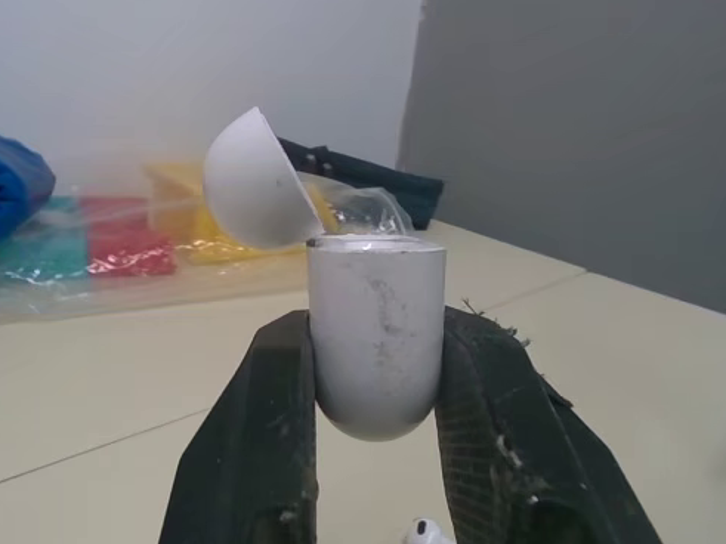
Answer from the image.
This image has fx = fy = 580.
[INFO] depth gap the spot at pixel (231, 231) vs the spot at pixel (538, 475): 3.4 cm.
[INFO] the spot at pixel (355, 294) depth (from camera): 8.0 cm.
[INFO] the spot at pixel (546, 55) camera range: 85.2 cm.
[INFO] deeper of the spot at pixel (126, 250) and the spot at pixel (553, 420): The spot at pixel (126, 250).
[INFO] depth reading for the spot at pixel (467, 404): 7.5 cm.
